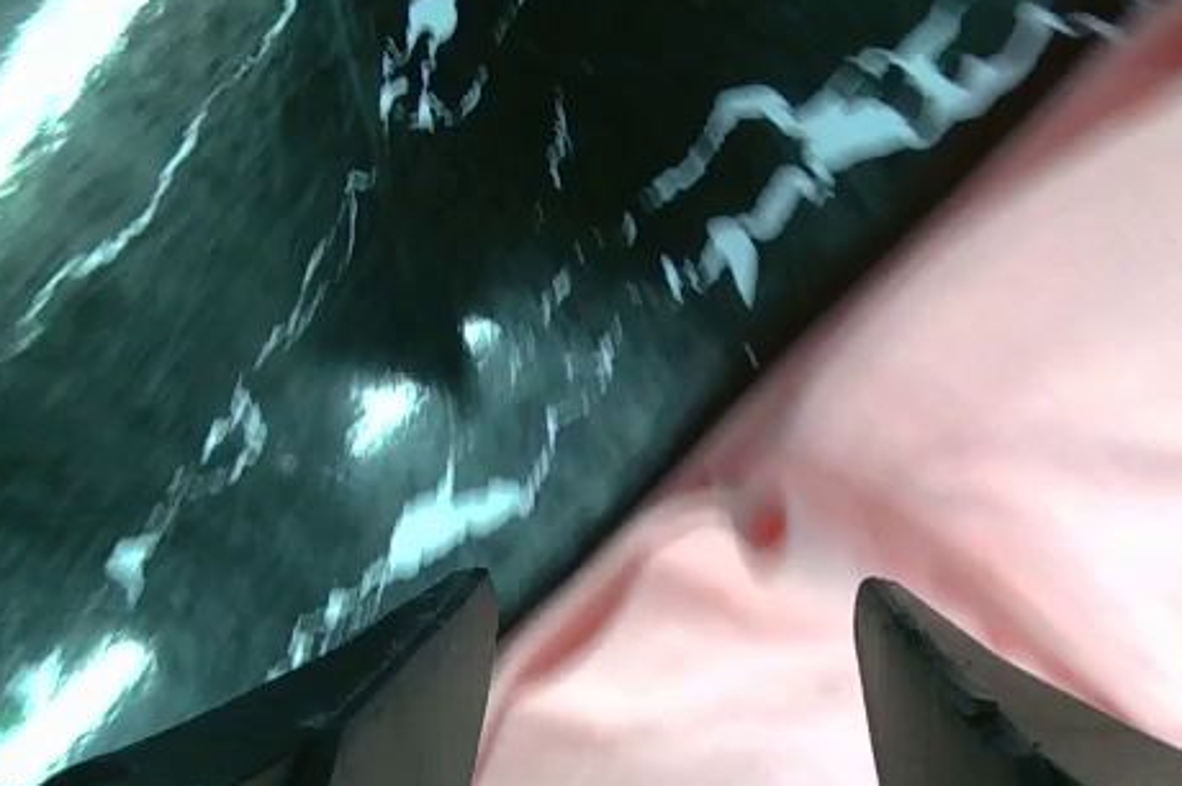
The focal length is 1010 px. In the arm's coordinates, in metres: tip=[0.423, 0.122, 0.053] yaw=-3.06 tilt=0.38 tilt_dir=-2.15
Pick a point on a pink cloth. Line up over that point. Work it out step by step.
Pink cloth: pixel (1149, 414)
Where the gripper would land: (625, 467)
Error right in the image: about 0.104 m
Error up in the image: about 0.001 m
Image right, in the arm's axes = (cos(yaw), sin(yaw)) = (cos(-3.06), sin(-3.06)) = (-0.997, -0.082)
Image up, in the arm's axes = (-sin(yaw), cos(yaw)) = (0.082, -0.997)
Move = error right * image right + error up * image up = 0.104 * (-0.997, -0.082) + 0.001 * (0.082, -0.997) = (-0.104, -0.010) m
Goal = tip + move = (0.423, 0.122) + (-0.104, -0.010) = (0.319, 0.112) m
Distance to move = sqrt((-0.104)^2 + (-0.010)^2) = 0.104 m
Lined up before moving (within 0.02 m)? 0.104 >= 0.02, so no
